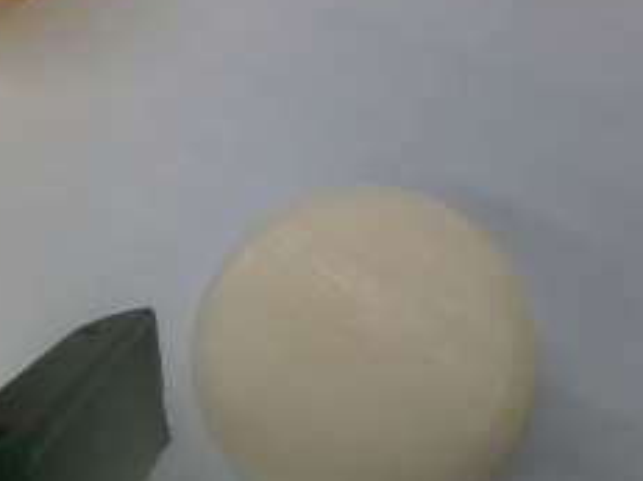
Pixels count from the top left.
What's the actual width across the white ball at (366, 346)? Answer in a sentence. The white ball at (366, 346) is approximately 6.3cm in width.
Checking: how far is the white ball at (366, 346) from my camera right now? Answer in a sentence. In camera coordinates, the white ball at (366, 346) has a depth of 11.0cm.
